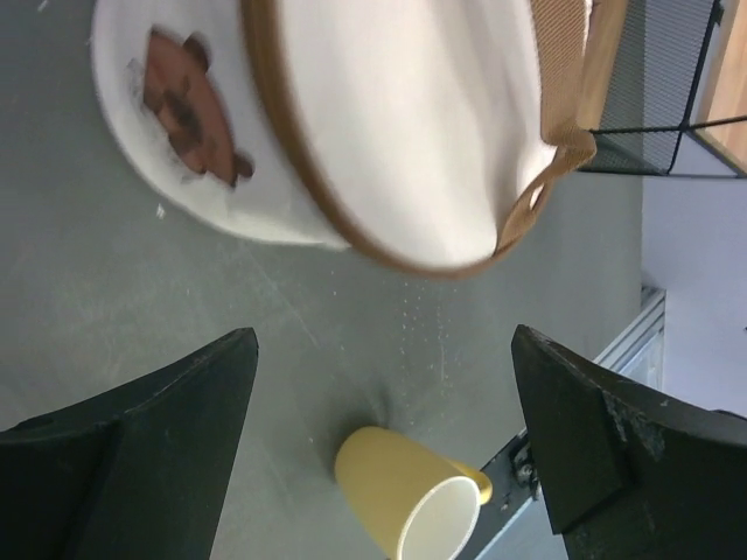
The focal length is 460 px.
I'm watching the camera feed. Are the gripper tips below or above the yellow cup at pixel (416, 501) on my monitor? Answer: Above
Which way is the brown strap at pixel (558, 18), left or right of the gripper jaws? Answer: Right
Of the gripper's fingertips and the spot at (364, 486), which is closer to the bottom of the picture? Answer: The spot at (364, 486)
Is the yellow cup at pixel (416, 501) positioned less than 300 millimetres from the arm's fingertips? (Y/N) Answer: Y
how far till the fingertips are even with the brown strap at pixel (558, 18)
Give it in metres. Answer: 0.093 metres
